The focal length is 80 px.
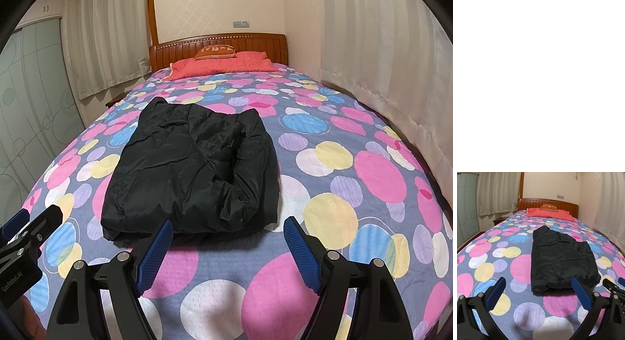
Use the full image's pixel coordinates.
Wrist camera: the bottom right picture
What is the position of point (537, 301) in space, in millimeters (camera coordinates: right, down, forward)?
(-10, 140, 217)

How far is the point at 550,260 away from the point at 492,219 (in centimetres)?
229.5

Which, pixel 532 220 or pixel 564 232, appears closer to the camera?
pixel 564 232

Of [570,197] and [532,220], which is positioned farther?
[570,197]

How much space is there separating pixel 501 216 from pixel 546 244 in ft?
6.67

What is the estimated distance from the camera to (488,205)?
141.7 centimetres

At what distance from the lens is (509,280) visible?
0.27 meters

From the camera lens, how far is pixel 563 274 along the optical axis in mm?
204

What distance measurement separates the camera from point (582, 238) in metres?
0.65

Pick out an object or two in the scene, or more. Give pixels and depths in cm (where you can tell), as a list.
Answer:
- red pillow (549, 213): 129.8 cm
- dotted bedspread (487, 252): 37.3 cm
- nightstand (499, 221)
- wooden headboard (548, 202): 152.8 cm
- black padded jacket (561, 260): 24.0 cm

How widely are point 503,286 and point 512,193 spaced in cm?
202.7

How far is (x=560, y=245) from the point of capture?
1.000 ft

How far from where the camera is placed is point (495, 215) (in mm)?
1686

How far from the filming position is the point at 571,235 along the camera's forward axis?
64.7 cm

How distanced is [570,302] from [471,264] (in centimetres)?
45.7

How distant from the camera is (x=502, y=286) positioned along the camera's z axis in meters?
0.09

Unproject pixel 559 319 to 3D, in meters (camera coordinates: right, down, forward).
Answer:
(0.053, 0.179, 0.169)

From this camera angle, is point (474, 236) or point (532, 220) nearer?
point (532, 220)
